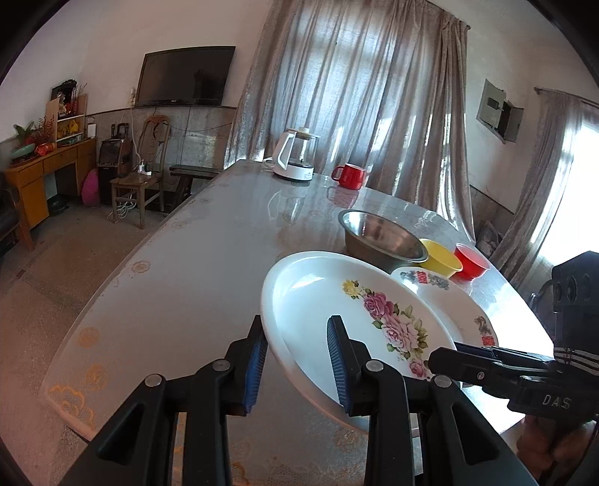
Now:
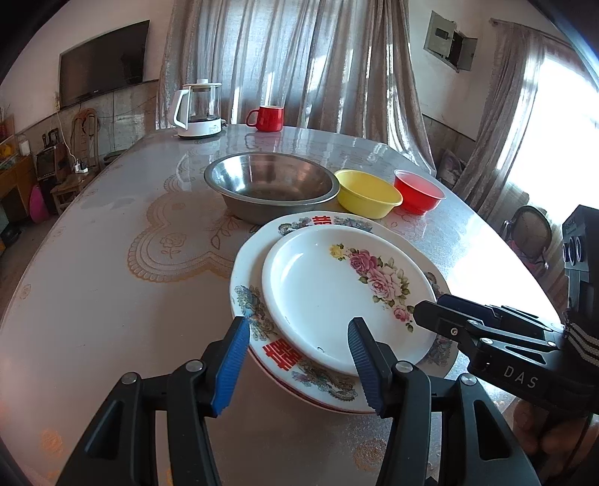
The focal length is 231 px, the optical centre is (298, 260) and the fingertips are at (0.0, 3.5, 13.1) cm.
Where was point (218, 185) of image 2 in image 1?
[351, 232]
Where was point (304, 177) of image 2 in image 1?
[401, 241]
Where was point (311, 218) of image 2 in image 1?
[416, 272]
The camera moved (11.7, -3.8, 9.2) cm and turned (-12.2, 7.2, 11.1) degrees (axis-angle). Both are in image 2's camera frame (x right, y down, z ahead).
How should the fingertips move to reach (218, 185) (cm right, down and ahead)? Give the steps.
Match in image 1: (351, 232)
Lens distortion: too large to triangulate
Depth by eye ≈ 23.3 cm
Right of the camera ≈ -8.8 cm
Down from the camera ≈ -8.3 cm
From the fingertips = (right, down, depth) - fingertips = (-8.8, -8.3, 23.3) - (0.0, 3.5, 13.1) = (-8.8, -11.8, 10.2) cm
If I closed now, would that point be between the fingertips? no
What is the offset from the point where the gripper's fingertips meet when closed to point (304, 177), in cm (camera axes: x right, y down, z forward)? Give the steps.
Match in image 1: (401, 241)
Lens distortion: too large to triangulate
Depth by eye ≈ 32.5 cm
Right of the camera ≈ 1.0 cm
Down from the camera ≈ -12.3 cm
From the fingertips = (right, down, depth) - fingertips = (1.0, -12.3, 32.5) - (0.0, 3.5, 13.1) = (1.0, -15.8, 19.4) cm
If I closed now, would that point be between the fingertips? no
